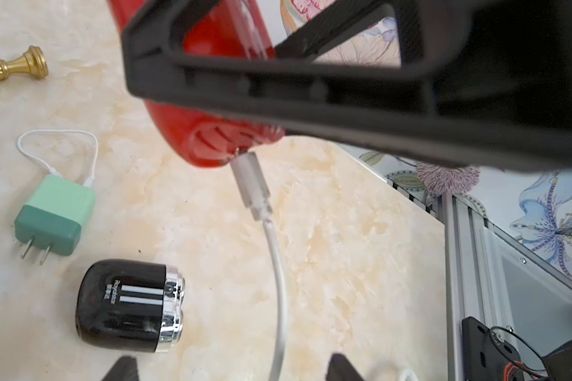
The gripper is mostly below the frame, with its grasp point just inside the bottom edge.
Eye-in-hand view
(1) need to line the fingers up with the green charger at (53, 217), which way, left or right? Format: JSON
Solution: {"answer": "left"}
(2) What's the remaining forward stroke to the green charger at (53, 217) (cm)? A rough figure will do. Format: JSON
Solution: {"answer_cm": 15}
